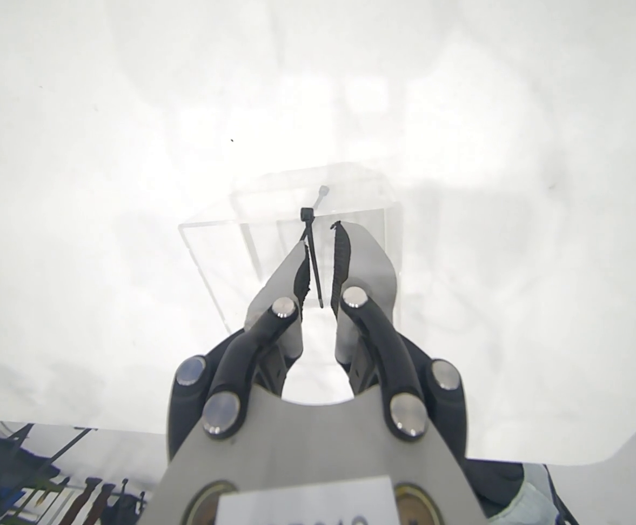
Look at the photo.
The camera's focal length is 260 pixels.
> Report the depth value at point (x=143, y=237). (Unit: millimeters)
About 161 mm
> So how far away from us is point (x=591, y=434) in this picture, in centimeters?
About 20.9 cm
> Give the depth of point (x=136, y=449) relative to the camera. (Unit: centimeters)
About 269.8 cm
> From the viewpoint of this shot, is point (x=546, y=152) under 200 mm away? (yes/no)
Yes
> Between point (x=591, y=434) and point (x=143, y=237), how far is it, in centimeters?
About 39.0 cm
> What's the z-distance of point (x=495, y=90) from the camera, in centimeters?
About 8.9 cm
